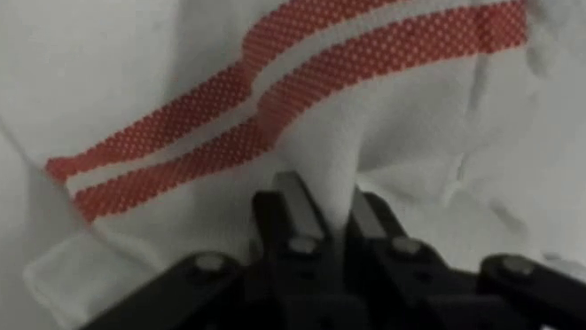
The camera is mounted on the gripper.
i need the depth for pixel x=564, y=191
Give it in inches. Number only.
8.5

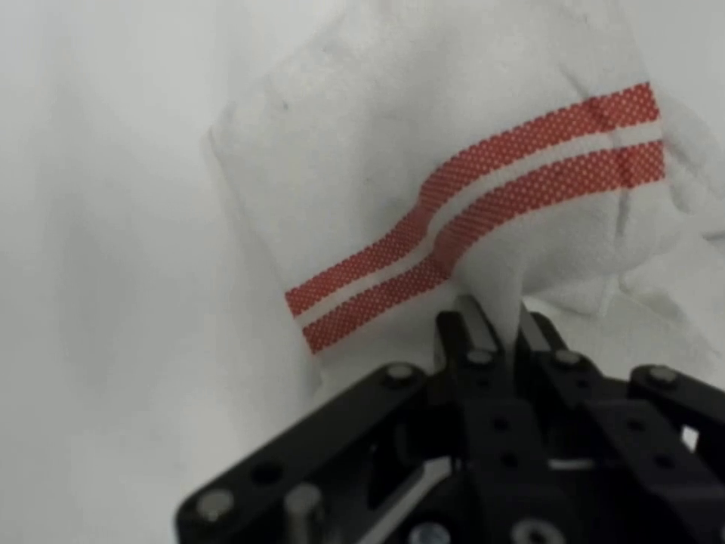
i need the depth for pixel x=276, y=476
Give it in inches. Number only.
3.5

